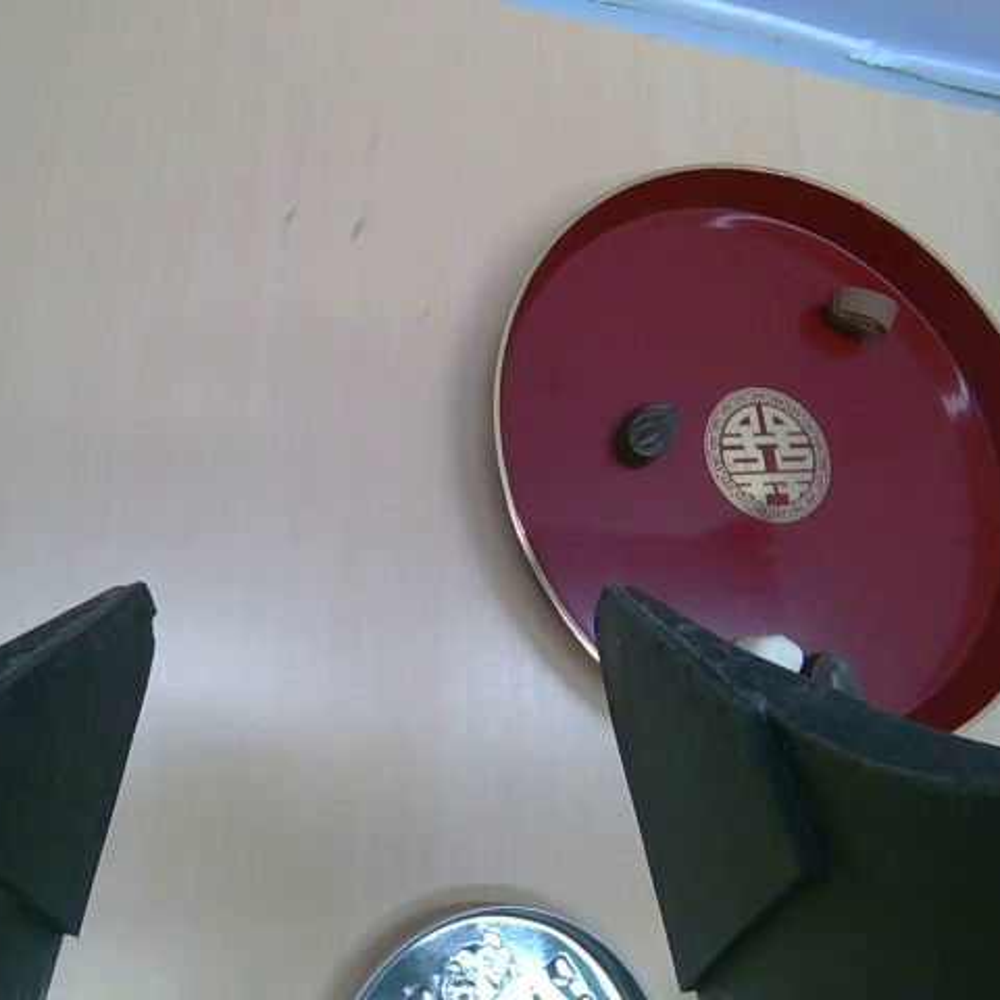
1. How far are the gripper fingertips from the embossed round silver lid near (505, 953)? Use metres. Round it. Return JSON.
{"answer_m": 0.24}
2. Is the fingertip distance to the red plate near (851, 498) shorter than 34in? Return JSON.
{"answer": true}
